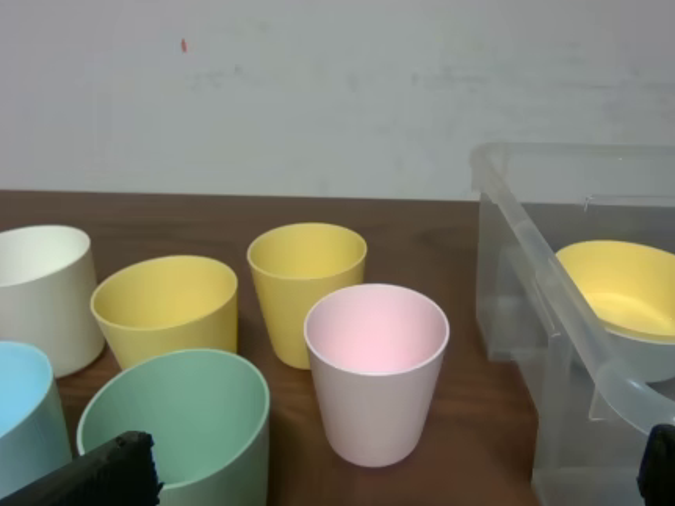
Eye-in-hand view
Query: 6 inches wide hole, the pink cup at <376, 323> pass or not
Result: Yes.
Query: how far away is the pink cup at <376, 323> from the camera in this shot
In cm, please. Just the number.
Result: 30.4
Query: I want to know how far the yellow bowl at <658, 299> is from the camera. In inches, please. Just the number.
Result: 14.8
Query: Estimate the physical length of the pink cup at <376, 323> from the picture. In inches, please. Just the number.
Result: 3.8
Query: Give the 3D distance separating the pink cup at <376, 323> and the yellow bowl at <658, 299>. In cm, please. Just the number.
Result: 22.1
